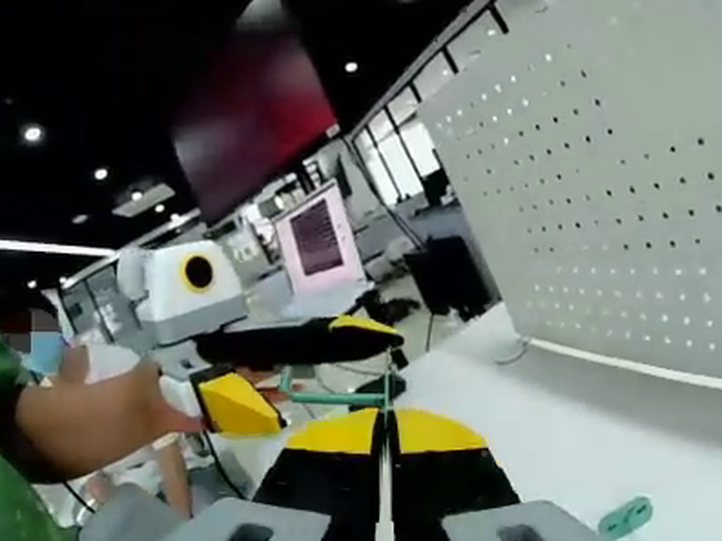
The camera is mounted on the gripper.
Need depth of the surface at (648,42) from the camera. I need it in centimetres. Approx. 17.3 centimetres
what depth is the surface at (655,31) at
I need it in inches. Approx. 6.4 inches
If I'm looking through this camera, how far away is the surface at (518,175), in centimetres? Approx. 37.7 centimetres
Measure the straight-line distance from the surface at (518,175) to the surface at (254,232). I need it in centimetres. Approx. 510.4 centimetres
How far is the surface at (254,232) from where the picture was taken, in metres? Approx. 5.191 metres
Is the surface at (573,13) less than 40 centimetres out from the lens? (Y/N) Y
